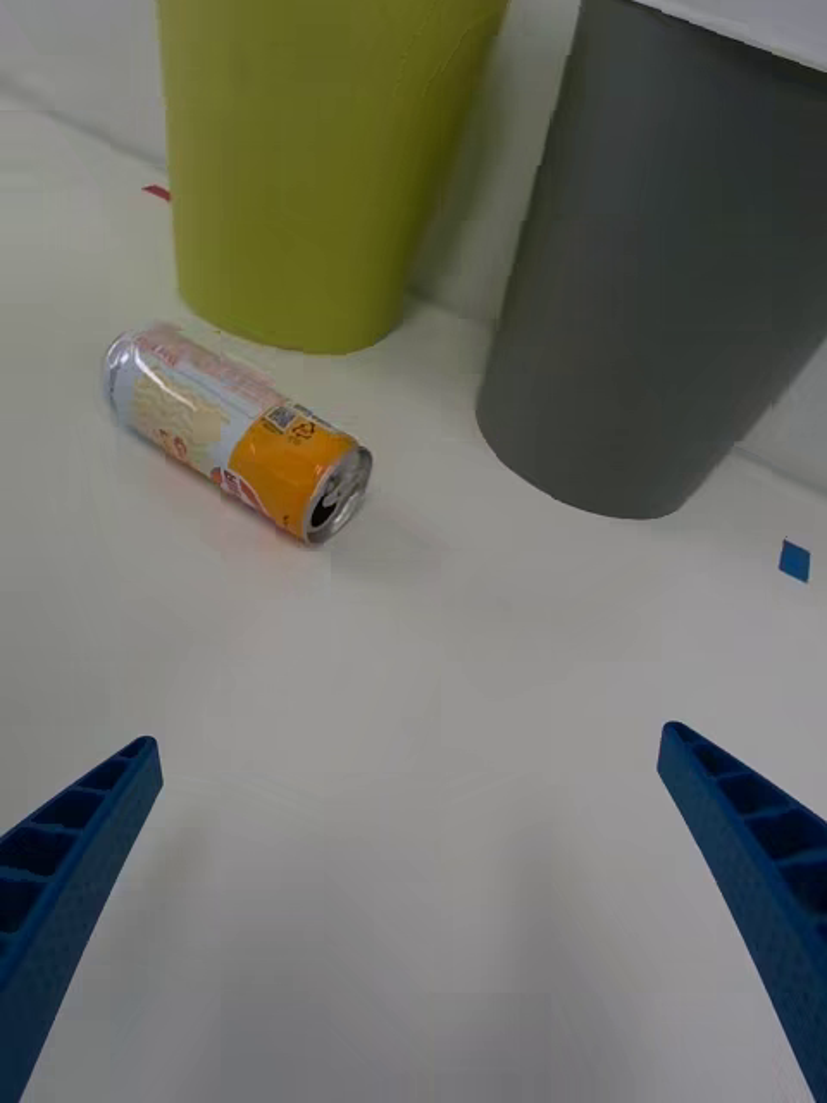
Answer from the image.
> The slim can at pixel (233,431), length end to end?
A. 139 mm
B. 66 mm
A
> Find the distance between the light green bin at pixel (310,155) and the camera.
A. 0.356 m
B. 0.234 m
A
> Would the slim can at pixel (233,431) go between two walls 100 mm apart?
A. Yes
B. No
A
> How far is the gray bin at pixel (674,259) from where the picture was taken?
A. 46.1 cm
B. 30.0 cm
B
